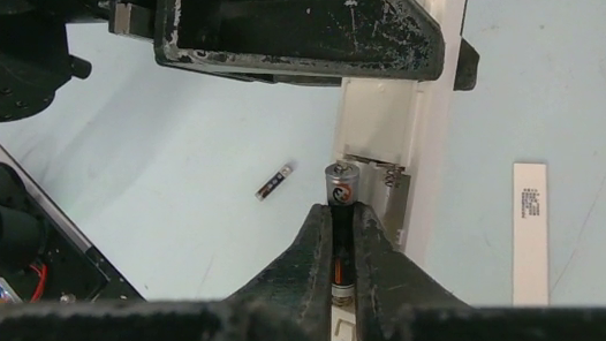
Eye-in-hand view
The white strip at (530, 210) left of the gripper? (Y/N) N
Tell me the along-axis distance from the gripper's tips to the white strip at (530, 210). approx. 16.1 centimeters
